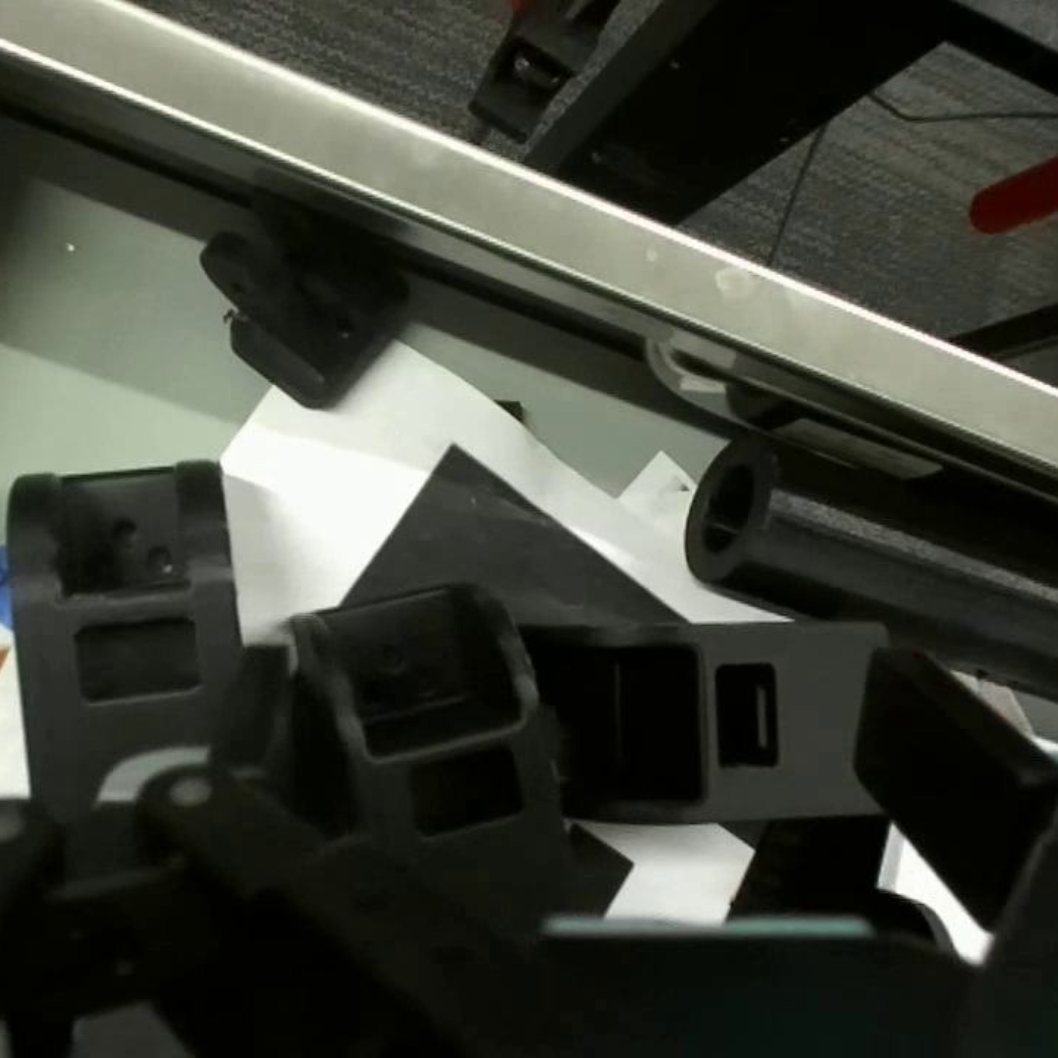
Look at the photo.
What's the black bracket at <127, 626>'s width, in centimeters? About 4.4 cm
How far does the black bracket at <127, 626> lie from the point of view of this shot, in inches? About 8.6 in
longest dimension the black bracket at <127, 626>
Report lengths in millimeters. About 62 mm
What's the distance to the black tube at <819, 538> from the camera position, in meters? About 0.261 m
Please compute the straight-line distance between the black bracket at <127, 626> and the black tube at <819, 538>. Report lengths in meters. About 0.164 m
